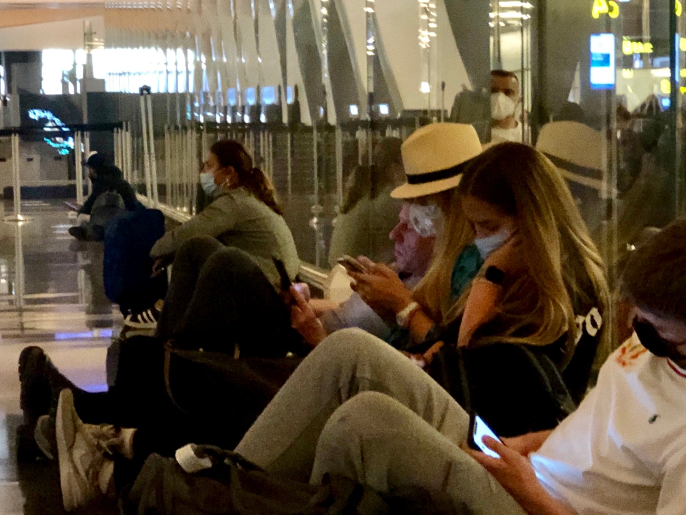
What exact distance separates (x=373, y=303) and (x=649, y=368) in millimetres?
1351

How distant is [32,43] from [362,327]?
1231 inches

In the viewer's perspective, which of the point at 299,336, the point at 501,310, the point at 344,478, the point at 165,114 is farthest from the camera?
the point at 165,114

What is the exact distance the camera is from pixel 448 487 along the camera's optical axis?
2274mm

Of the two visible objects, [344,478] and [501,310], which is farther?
[501,310]

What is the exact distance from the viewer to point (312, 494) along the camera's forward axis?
2275mm

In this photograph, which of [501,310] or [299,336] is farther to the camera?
[299,336]

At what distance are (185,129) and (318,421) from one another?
873cm

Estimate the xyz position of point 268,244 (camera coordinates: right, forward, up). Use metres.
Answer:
(-0.35, 5.51, 0.06)

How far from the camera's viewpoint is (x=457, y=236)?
10.3ft

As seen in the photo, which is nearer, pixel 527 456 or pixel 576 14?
pixel 527 456

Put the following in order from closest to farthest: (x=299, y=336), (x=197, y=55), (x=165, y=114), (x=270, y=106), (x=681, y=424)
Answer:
(x=681, y=424) < (x=299, y=336) < (x=270, y=106) < (x=197, y=55) < (x=165, y=114)

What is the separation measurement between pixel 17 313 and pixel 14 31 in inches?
1076

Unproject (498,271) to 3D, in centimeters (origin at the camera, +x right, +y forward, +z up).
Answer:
(36, 270, -3)

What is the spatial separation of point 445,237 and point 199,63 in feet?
24.6

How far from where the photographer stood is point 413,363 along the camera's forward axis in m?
2.62

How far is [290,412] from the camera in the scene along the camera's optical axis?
2616 millimetres

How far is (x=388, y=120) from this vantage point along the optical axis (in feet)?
17.9

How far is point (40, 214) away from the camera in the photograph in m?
17.7

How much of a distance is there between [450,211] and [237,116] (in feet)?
17.4

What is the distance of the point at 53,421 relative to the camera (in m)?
3.39

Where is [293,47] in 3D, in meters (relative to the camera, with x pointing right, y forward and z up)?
(-0.28, 6.72, 1.21)

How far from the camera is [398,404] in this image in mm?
2319
